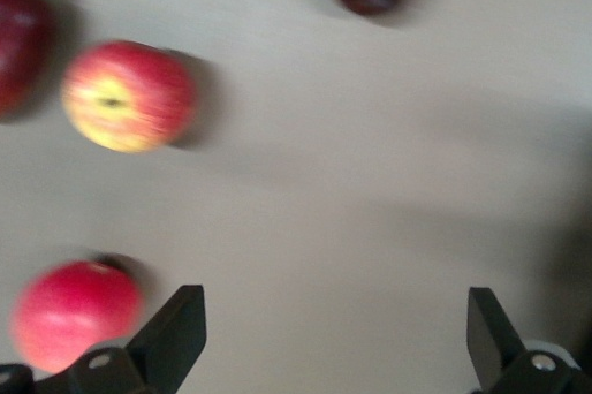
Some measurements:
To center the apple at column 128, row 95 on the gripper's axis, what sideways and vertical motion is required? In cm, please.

The sideways and vertical offset from the gripper's axis to the apple at column 128, row 95 is 13.6 cm to the left and 8.1 cm up.

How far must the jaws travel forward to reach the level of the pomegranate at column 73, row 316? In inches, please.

I'd say 5.3 in.

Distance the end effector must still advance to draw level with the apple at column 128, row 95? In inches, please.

Roughly 4.7 in.

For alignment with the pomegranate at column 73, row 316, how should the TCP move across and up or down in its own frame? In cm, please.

Move 19.1 cm to the left and 7.0 cm down.

